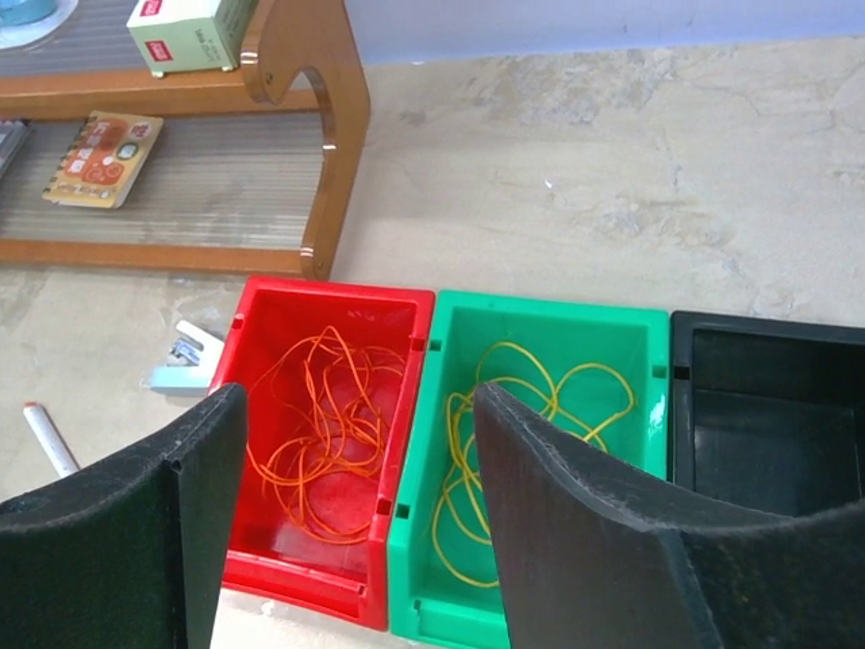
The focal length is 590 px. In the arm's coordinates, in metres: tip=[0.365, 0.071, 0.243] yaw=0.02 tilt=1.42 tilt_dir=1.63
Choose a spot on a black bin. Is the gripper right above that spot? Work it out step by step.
Black bin: at (798, 438)
Spot straight below the gripper: (452, 542)
Error right in the picture ≈ 0.196 m
Error up in the picture ≈ 0.050 m
Picture right, in the arm's axes = (cos(yaw), sin(yaw)) = (cos(0.02), sin(0.02)) = (1.000, 0.020)
Picture up, in the arm's axes = (-sin(yaw), cos(yaw)) = (-0.020, 1.000)
Move = error right × picture right + error up × picture up = 0.196 × (1.000, 0.020) + 0.050 × (-0.020, 1.000) = (0.195, 0.054) m
Target = tip + move = (0.365, 0.071) + (0.195, 0.054) = (0.560, 0.125) m
Length of the move = √(0.195² + 0.054²) = 0.202 m
Lined up (within 0.02 m)? 0.202 ≥ 0.02, so no
